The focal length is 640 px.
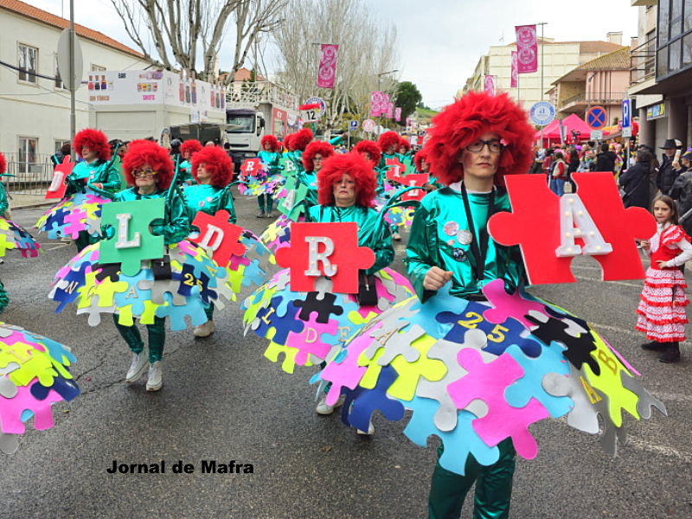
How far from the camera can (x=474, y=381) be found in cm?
214

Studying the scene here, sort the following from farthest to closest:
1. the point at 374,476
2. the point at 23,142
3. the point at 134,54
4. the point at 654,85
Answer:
the point at 134,54 > the point at 23,142 > the point at 654,85 > the point at 374,476

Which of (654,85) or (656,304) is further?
(654,85)

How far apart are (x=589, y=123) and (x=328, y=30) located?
29.7 meters

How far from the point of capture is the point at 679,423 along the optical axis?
13.8ft

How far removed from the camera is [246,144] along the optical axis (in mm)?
29750

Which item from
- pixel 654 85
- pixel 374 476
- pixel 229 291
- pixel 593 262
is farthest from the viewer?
pixel 654 85

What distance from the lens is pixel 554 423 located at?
427cm

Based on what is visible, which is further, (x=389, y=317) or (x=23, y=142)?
(x=23, y=142)

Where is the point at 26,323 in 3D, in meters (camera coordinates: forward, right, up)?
(6.72, -3.38, -0.68)

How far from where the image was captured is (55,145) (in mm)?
28406

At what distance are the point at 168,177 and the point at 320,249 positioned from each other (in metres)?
2.05

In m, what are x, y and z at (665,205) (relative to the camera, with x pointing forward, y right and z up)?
(5.78, 2.91, 0.49)

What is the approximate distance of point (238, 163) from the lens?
27266 mm

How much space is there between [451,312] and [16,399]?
5.69 feet

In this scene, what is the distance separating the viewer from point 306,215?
469cm

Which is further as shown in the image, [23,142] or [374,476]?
[23,142]

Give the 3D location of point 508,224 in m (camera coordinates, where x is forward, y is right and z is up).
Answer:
(2.30, 0.59, 0.13)

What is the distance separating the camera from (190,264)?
4820mm

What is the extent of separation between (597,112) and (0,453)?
19.2 m

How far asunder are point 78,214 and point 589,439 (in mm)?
7131

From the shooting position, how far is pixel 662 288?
5.73 metres

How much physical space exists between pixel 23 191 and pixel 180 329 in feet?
63.3
